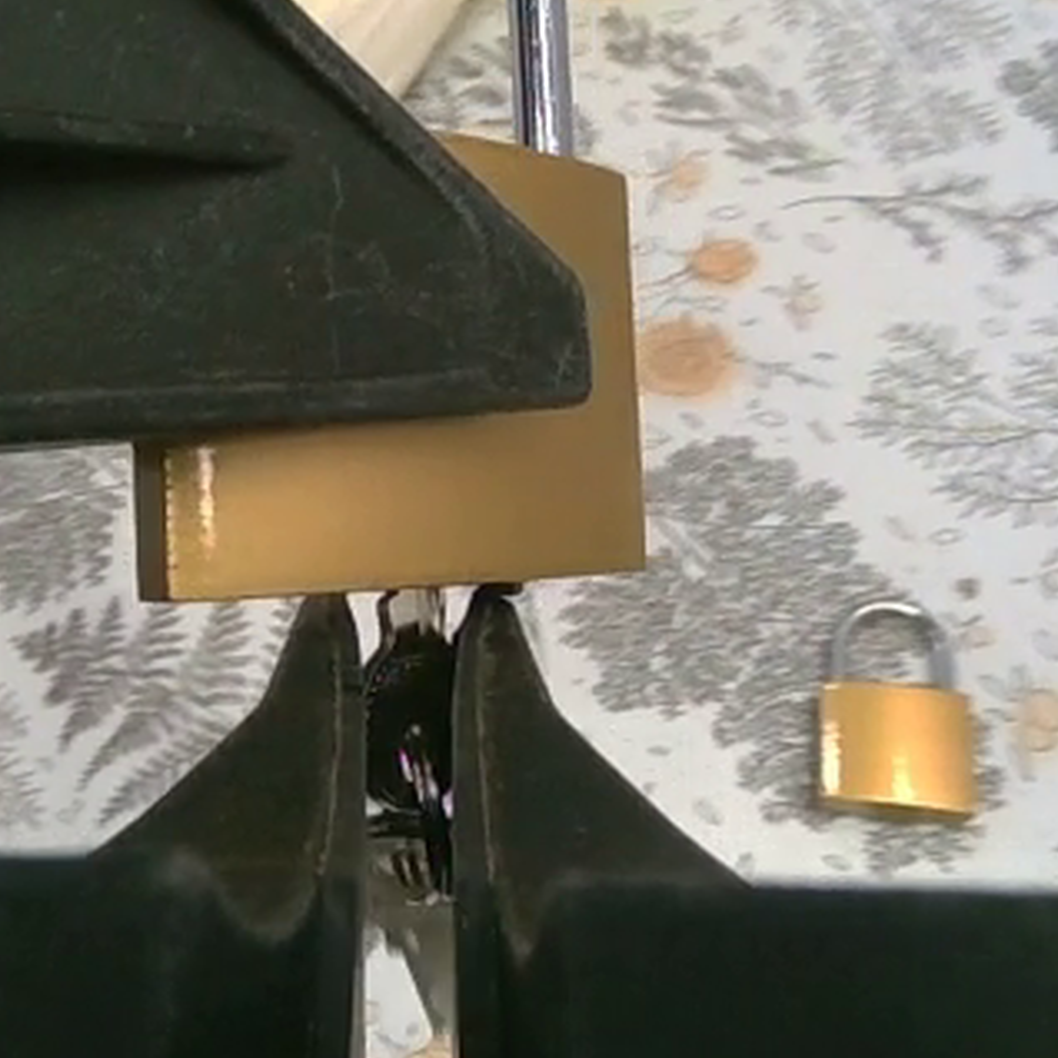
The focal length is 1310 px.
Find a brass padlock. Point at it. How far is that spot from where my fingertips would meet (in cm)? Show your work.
Where the fingertips would meet: at (421, 632), depth ≈ 14.9 cm
Brass padlock: at (893, 740), depth ≈ 31.9 cm
Ahead = object depth − fingertip depth = 31.9 − 14.9 = 17.0 cm
Right of the fingertips ≈ 11.4 cm
Down from the fingertips ≈ 4.9 cm
Distance = √(ahead² + right² + down²) = √(17.0² + 11.4² + 4.9²) = 21.0 cm
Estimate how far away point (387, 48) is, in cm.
42.7
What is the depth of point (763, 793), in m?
0.330
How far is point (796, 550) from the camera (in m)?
0.361
